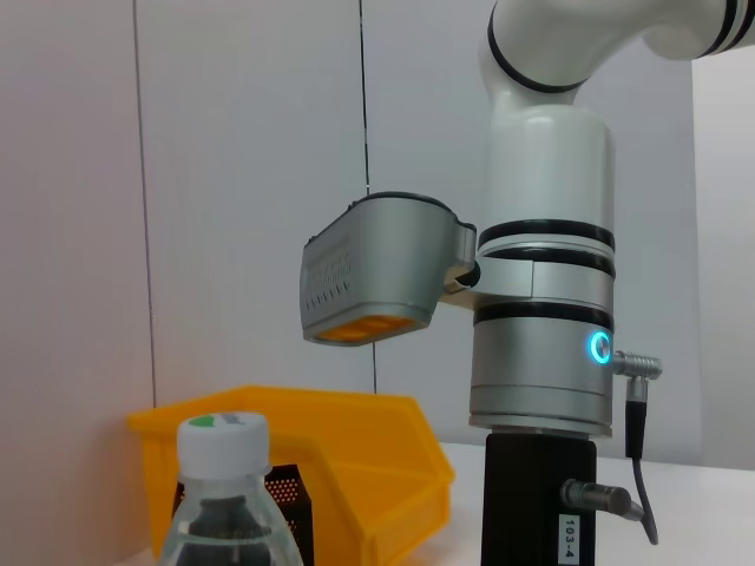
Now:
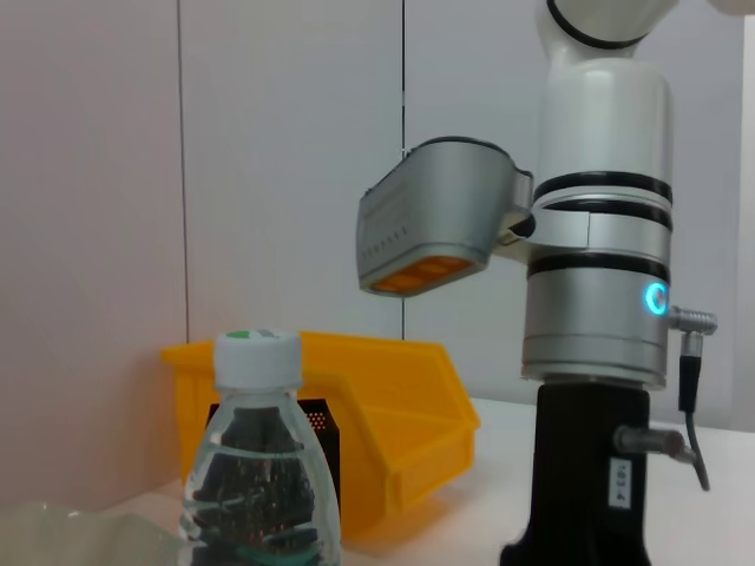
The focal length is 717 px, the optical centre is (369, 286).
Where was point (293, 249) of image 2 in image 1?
[260, 303]
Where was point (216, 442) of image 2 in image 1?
[184, 532]
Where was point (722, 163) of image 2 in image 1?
[678, 203]
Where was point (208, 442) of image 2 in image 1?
[177, 532]
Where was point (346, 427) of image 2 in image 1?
[318, 492]
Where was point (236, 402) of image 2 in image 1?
[202, 494]
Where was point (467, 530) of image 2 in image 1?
out of view
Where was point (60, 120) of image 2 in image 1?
[19, 190]
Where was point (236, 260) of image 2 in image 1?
[203, 317]
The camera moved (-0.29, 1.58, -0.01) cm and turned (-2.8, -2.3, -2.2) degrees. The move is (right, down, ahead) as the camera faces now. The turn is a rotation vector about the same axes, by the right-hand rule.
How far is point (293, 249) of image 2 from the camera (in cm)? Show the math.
Match in image 1: (260, 303)
Lens distortion: small
Corrected for the turn = (260, 303) rotated by (2.8, 2.3, 2.2) degrees = (289, 264)
Shift in y = 264 - 249 = 15 px
Pixels from centre = 264 - 286 = -22 px
Depth = (focal length * move down - pixels from centre * move ahead) / shift = (717 * 1.58 - (-22) * (-0.01)) / 15 = (1132.86 - 0.22) / 15 = 1132.64 / 15 = 75.5 cm
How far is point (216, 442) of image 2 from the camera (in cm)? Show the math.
Match in image 1: (184, 532)
Lens distortion: small
Corrected for the turn = (184, 532) rotated by (2.8, 2.3, 2.2) degrees = (209, 485)
Shift in y = 485 - 442 = 43 px
Pixels from centre = 485 - 286 = 199 px
Depth = (focal length * move down - pixels from centre * move ahead) / shift = (717 * 1.58 - 199 * (-0.01)) / 43 = (1132.86 - (-1.99)) / 43 = 1134.85 / 43 = 26.4 cm
